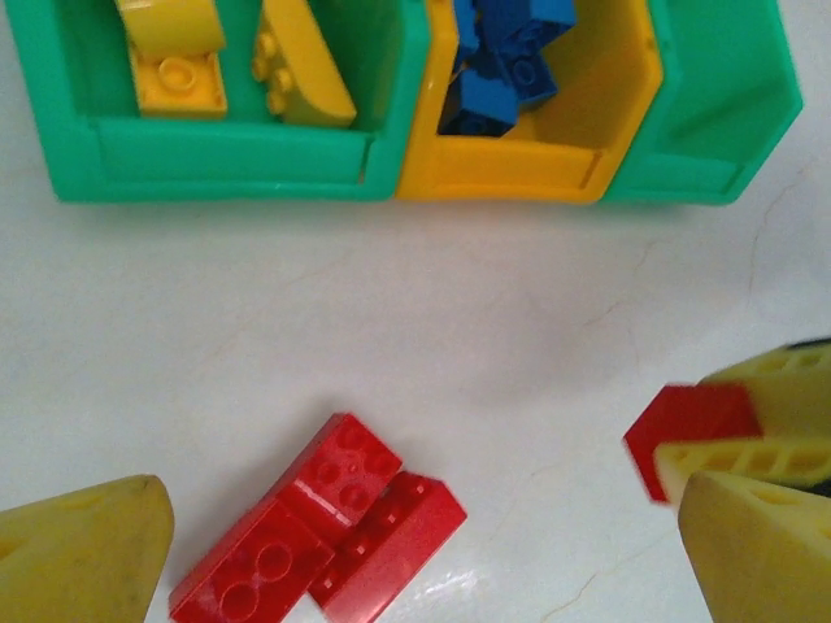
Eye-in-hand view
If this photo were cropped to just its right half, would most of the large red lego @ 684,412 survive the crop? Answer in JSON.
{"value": "yes"}

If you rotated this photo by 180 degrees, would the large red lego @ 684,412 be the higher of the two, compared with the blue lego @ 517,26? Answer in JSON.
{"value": "yes"}

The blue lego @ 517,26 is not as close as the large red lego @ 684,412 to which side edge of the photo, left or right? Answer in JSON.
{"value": "right"}

